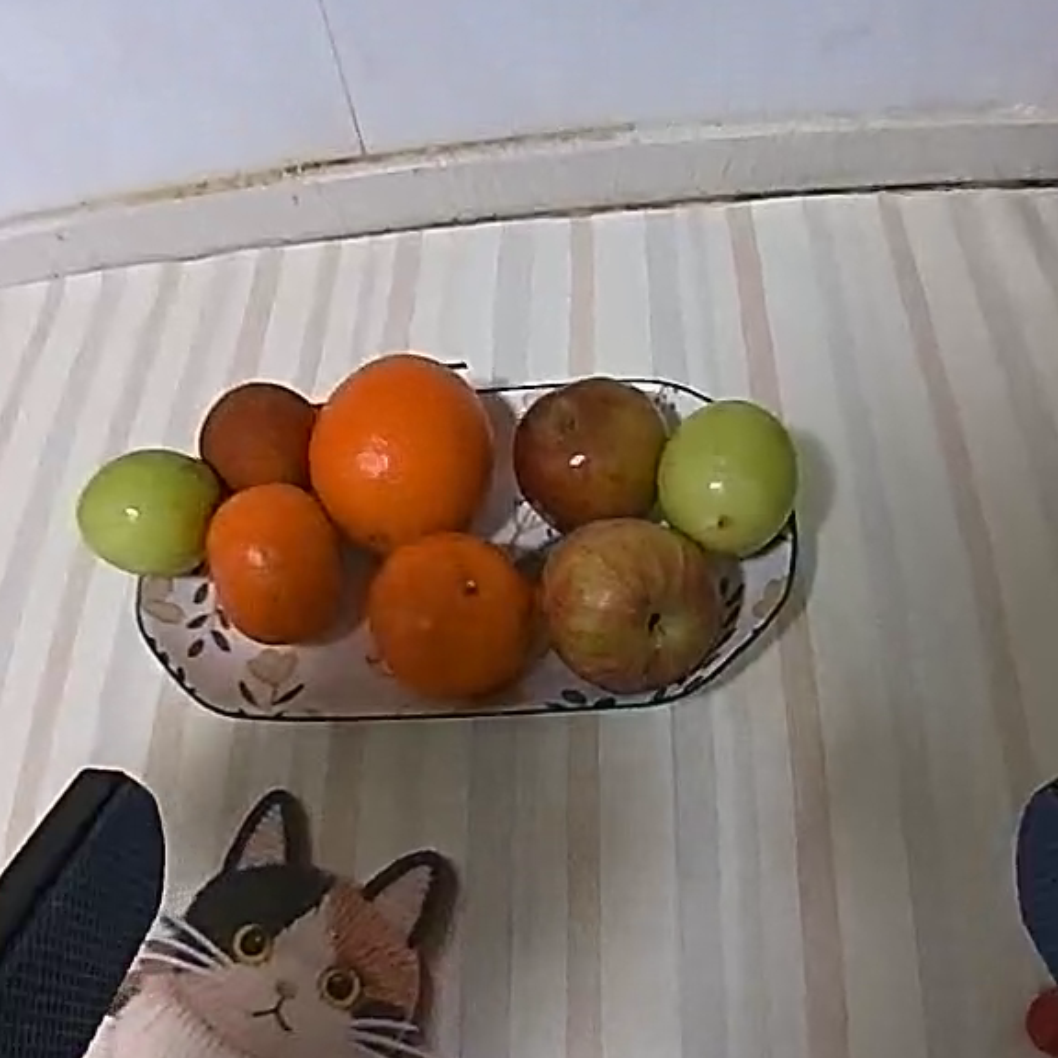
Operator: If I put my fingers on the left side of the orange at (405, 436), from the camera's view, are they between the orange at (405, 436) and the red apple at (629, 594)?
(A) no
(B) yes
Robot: A
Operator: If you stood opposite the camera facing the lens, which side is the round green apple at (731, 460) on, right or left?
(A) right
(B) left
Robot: B
